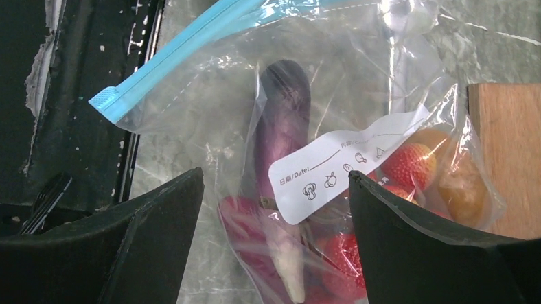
Input: Nudge the eggplant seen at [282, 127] a little rightward in the picture: are the brown fruit seen at [462, 189] and the eggplant then closer together or further apart?
Output: closer together
Input: Which of the brown fruit seen at [462, 189] or the eggplant does not have the other one to its left, from the camera's view?
Output: the eggplant
Input: If a printer prints this photo starting from its bottom edge, which of the brown fruit seen at [462, 189] or the eggplant gets printed first?
Output: the brown fruit
